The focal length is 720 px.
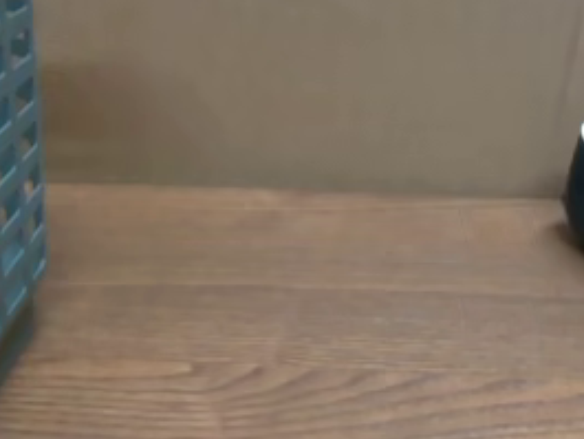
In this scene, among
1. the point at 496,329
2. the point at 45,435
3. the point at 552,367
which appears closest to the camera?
the point at 45,435

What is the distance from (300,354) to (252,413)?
5.8 cm

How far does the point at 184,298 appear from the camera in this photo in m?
0.465

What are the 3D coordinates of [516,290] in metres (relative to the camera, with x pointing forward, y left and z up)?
(0.477, -0.152, -0.048)

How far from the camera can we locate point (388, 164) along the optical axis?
0.624m

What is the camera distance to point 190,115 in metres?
0.626

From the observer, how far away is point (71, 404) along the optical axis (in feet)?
1.210

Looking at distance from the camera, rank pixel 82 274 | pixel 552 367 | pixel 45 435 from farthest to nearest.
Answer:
pixel 82 274 → pixel 552 367 → pixel 45 435

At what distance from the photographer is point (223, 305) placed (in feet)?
1.507

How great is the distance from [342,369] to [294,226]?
0.189 meters

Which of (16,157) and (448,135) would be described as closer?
(16,157)

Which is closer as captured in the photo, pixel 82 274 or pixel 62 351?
pixel 62 351

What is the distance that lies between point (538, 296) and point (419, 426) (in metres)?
0.162

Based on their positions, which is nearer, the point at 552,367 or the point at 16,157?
the point at 16,157

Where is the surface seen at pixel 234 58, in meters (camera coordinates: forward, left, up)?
(0.604, 0.046, 0.130)

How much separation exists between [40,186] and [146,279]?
114 mm

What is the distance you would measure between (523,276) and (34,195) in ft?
1.051

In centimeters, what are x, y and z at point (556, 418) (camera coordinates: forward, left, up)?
(35.9, -13.8, -10.3)

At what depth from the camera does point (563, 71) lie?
1.890 ft

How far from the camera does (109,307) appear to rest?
456 millimetres

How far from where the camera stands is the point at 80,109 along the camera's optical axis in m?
0.634

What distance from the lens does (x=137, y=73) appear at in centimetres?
61.8

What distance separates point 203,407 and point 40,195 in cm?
14.7
